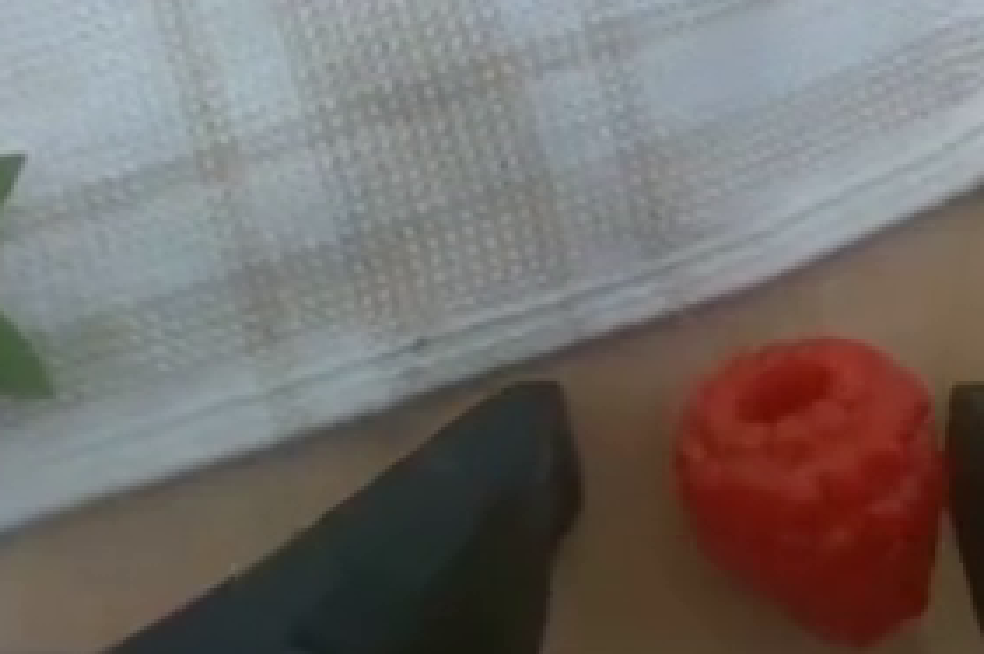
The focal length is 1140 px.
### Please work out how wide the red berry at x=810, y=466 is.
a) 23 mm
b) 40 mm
a

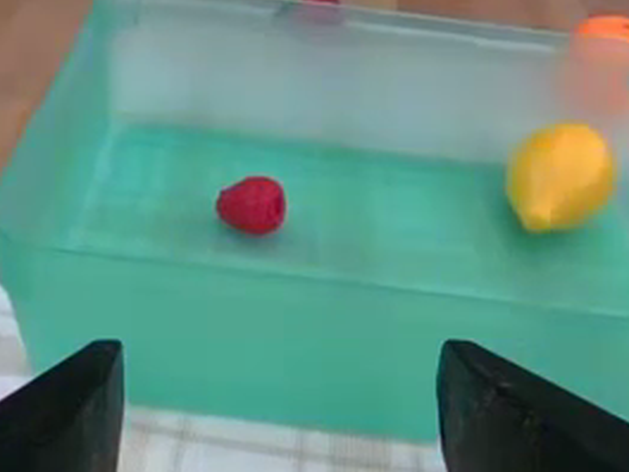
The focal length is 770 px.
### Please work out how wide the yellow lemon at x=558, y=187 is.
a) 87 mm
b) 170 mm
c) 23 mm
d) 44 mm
d

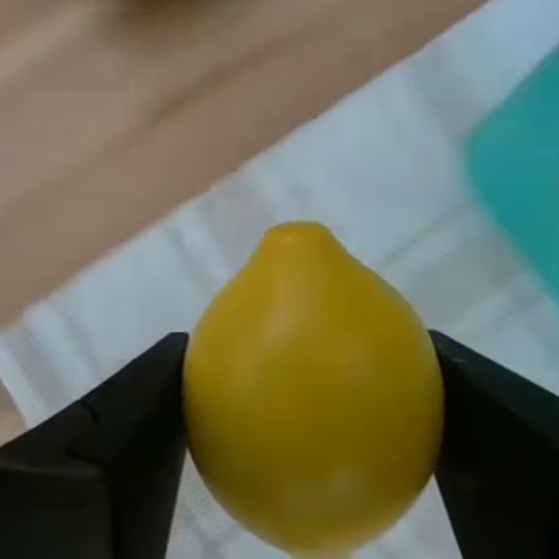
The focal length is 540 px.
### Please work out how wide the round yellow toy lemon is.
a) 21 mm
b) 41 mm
b

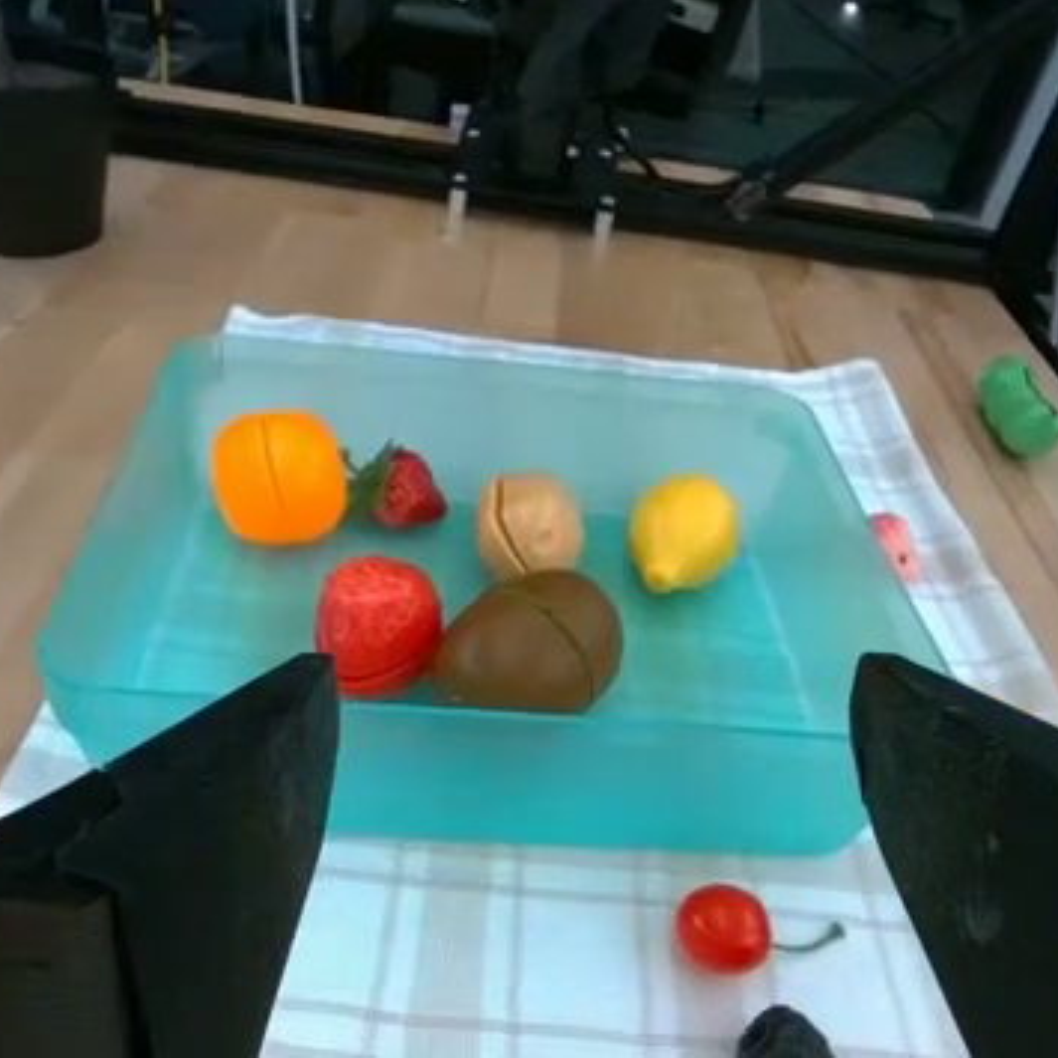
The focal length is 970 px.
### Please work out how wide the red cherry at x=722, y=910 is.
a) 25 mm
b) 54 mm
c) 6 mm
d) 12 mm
a

